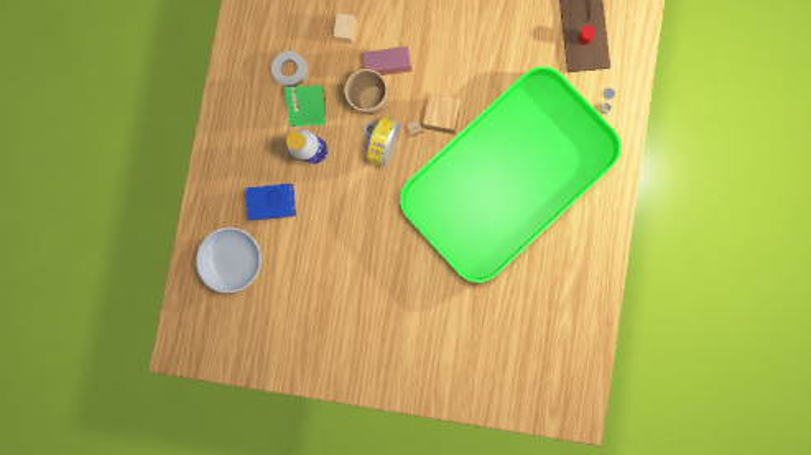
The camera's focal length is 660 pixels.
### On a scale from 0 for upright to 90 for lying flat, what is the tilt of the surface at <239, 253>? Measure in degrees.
89°.

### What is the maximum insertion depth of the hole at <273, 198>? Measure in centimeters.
0.8 cm.

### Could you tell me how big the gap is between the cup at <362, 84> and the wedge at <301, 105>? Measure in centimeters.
5.6 cm.

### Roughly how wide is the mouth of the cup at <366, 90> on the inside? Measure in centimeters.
6.7 cm.

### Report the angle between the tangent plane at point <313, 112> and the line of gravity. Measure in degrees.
62°.

